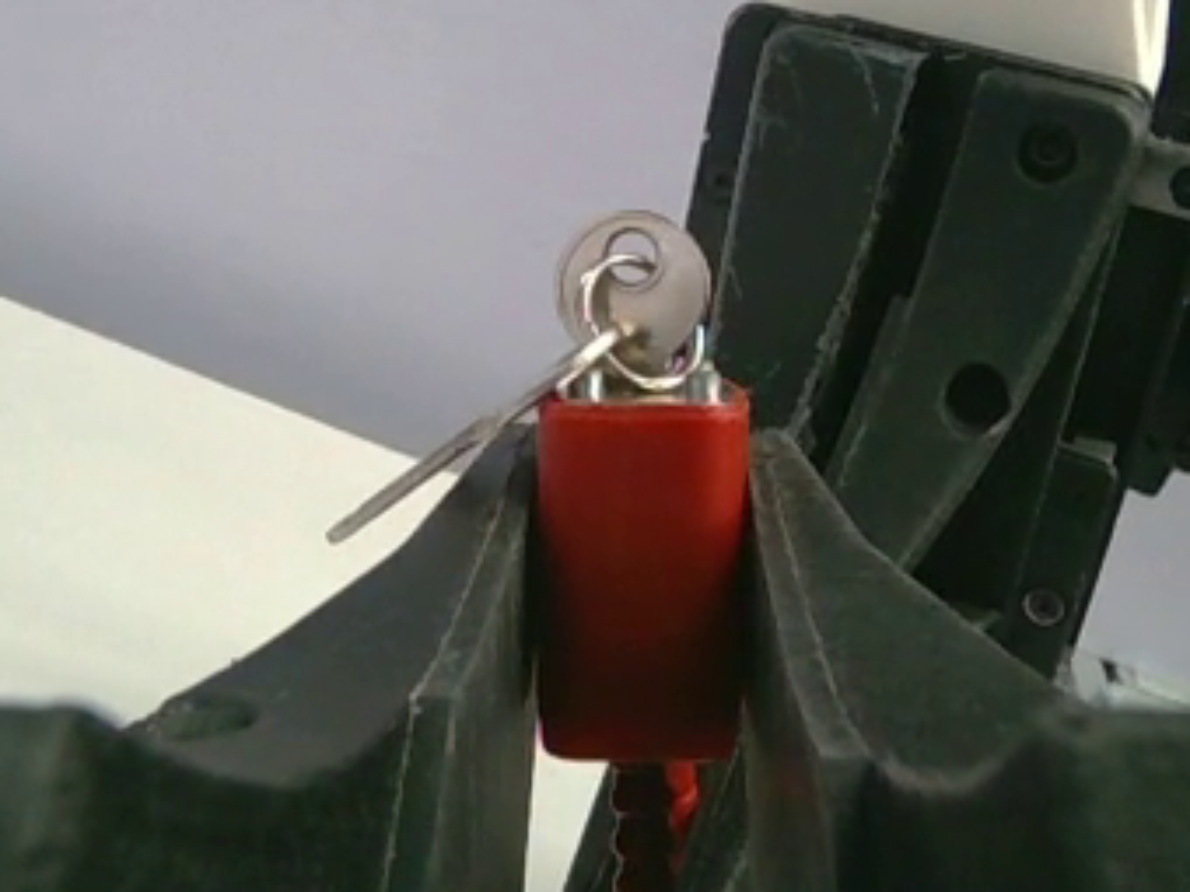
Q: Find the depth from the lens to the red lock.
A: approximately 11 cm
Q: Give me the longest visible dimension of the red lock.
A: approximately 3 cm
